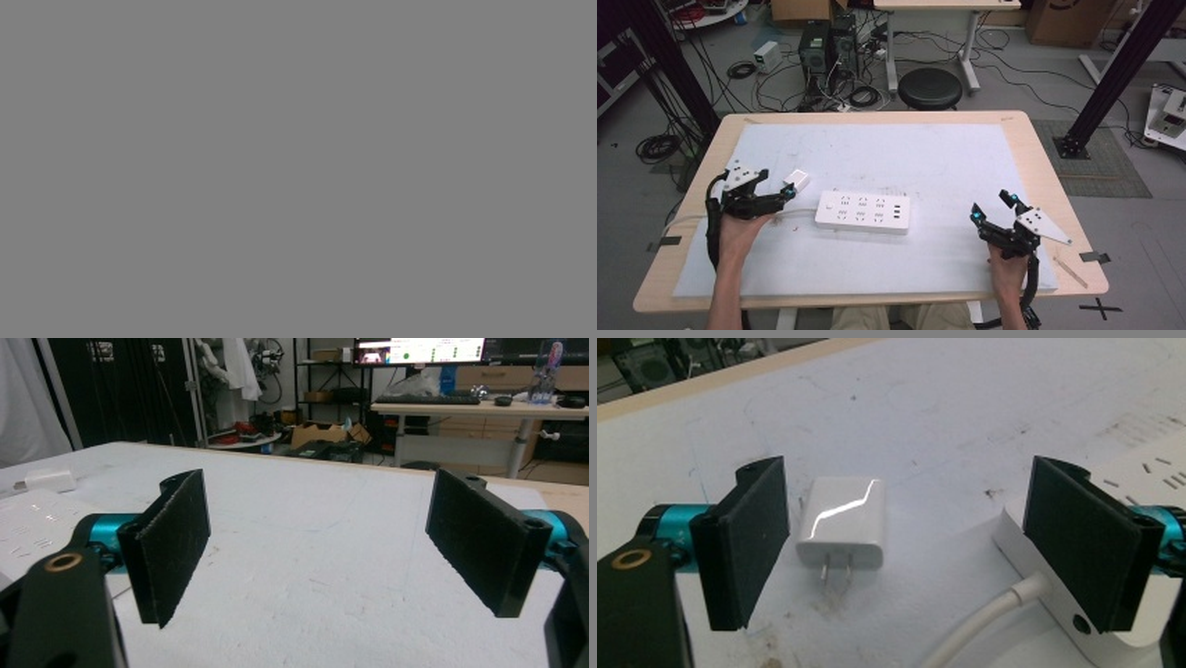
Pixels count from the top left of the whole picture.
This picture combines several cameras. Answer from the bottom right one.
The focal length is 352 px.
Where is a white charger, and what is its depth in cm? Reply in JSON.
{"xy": [843, 521], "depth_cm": 19.2}
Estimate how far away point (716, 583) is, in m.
0.071
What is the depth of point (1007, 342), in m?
0.388
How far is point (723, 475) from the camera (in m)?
0.262
